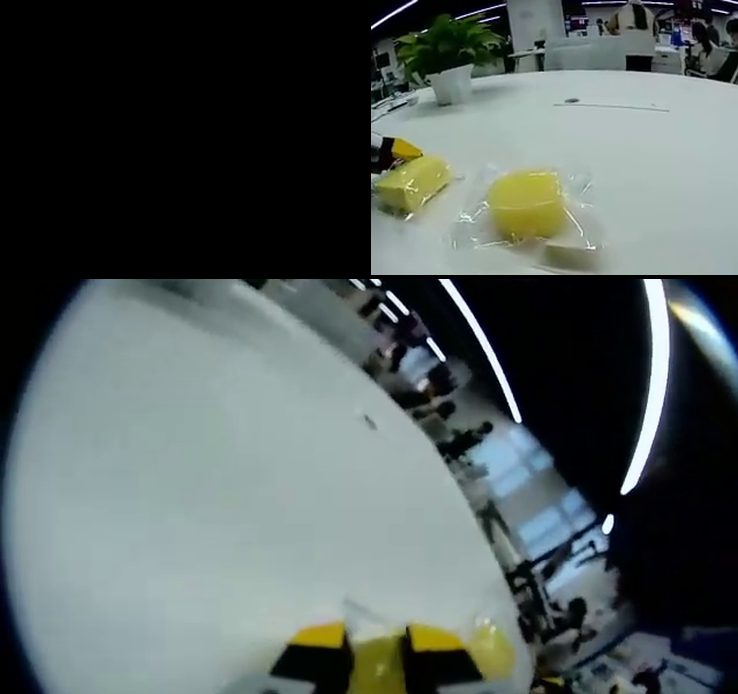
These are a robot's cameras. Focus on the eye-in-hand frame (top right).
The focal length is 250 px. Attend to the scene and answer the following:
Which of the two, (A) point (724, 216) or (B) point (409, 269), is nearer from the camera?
(B) point (409, 269)

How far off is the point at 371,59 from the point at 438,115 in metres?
6.30

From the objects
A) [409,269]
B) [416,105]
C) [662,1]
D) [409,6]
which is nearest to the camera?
[409,269]

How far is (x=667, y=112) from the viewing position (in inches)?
21.19

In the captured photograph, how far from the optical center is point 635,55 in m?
2.43

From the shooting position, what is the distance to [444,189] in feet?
1.05

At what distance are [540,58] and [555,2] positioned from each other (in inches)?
68.66

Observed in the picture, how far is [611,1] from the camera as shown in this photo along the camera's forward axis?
5.39 metres

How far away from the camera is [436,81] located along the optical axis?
76.9 centimetres

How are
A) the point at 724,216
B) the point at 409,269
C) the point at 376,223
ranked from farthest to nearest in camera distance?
the point at 376,223 > the point at 724,216 > the point at 409,269

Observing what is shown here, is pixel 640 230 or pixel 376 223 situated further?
pixel 376 223

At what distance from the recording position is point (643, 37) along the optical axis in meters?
2.33

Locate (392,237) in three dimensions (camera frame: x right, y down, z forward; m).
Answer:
(-0.193, 0.113, 0.232)

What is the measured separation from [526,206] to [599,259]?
8.1cm

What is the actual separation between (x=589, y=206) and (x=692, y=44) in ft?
9.28

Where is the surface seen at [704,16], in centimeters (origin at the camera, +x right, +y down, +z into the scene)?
(186.4, -159.7, 241.7)

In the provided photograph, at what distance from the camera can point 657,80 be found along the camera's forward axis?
88.8 cm

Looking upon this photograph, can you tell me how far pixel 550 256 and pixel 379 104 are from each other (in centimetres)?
165.7

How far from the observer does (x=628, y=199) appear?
268 mm

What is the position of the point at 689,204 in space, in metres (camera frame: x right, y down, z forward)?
(0.157, 0.068, 0.248)

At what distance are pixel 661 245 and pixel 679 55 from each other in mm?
3031

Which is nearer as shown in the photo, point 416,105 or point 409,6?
point 416,105

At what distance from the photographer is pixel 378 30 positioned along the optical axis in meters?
4.74
